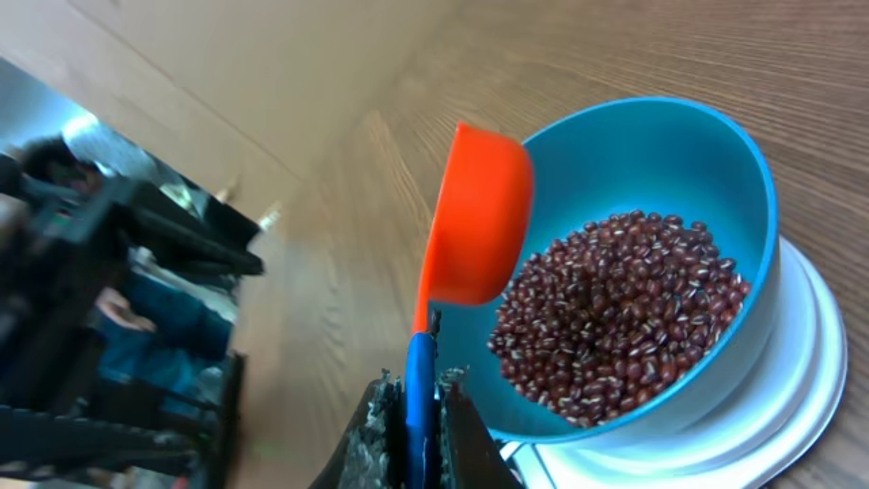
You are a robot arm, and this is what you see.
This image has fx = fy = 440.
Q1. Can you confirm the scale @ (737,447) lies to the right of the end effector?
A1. yep

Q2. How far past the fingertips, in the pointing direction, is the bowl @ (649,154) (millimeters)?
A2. 148 millimeters more.

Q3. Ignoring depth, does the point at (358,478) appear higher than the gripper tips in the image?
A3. Nope.

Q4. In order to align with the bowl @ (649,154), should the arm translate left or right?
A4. I'd say right.

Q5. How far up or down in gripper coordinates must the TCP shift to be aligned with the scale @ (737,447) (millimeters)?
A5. It's 70 millimeters down in the gripper's frame.

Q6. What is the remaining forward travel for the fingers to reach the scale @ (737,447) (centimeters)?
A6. Approximately 4.9 centimeters.

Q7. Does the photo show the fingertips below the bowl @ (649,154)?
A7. Yep.

